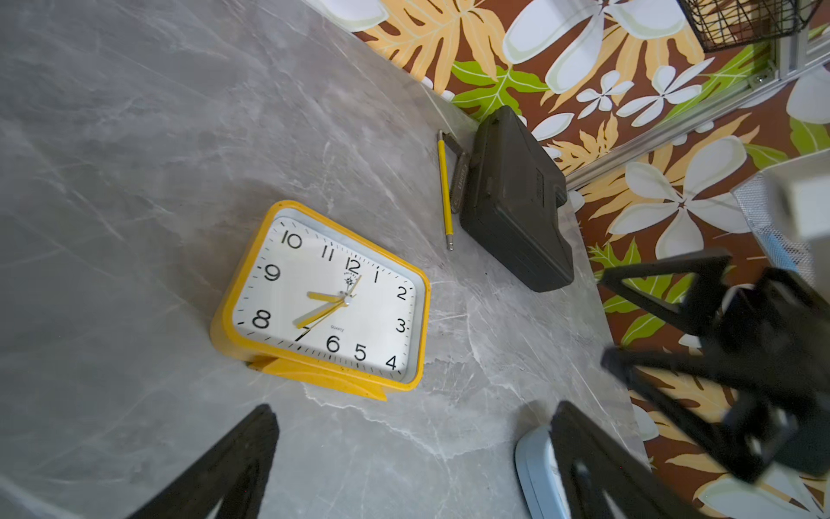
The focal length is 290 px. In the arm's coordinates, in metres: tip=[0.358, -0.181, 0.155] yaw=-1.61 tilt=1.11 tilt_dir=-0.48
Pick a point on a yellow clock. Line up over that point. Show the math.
Yellow clock: pixel (324, 310)
Spot straight below the gripper: (274, 420)
Error right in the picture ≈ 0.011 m
Error up in the picture ≈ 0.065 m
Picture right, in the arm's axes = (cos(yaw), sin(yaw)) = (cos(-1.61), sin(-1.61)) = (-0.039, -0.999)
Picture up, in the arm's axes = (-sin(yaw), cos(yaw)) = (0.999, -0.039)
Move = error right · picture right + error up · picture up = 0.011 · (-0.039, -0.999) + 0.065 · (0.999, -0.039) = (0.065, -0.014) m
Goal = tip + move = (0.358, -0.181) + (0.065, -0.014) = (0.423, -0.195) m
Length of the move = √(0.065² + (-0.014)²) = 0.066 m
Lined up before moving (within 0.02 m)? 0.066 ≥ 0.02, so no
